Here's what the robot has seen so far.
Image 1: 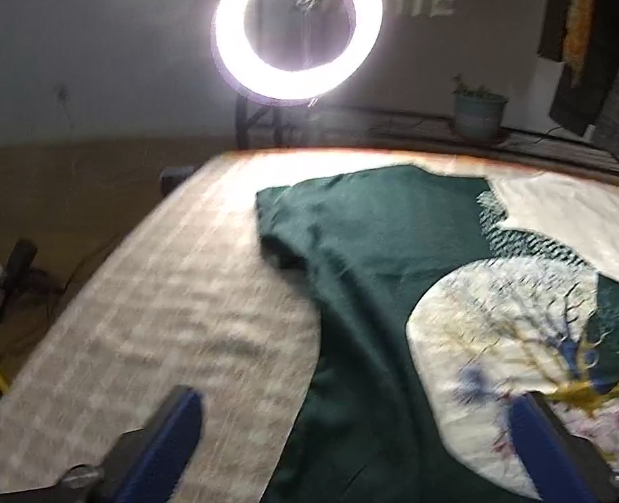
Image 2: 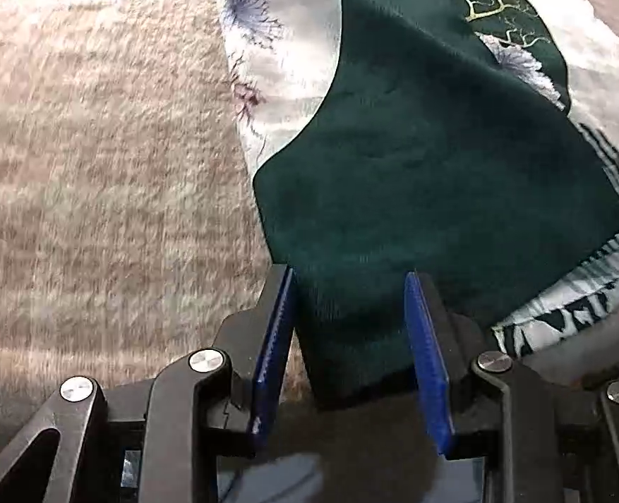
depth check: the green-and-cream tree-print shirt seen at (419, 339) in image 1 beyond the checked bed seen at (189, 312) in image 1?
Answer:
Nope.
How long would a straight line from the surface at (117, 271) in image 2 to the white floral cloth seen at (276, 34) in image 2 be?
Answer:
123 mm.
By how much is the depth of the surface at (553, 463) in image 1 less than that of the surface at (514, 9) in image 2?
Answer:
177 mm.
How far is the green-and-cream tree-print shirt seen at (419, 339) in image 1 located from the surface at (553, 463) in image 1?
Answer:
254 mm.
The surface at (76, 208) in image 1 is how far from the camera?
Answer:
1210 mm.
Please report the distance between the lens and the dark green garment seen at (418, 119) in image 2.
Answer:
175 mm.
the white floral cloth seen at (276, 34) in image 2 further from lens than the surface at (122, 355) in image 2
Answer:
Yep.
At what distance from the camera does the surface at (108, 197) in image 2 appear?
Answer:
145 mm.
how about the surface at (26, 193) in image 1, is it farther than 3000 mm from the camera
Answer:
Nope.
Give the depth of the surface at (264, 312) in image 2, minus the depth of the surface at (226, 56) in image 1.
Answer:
-439 mm.
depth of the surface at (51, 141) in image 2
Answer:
148 mm.
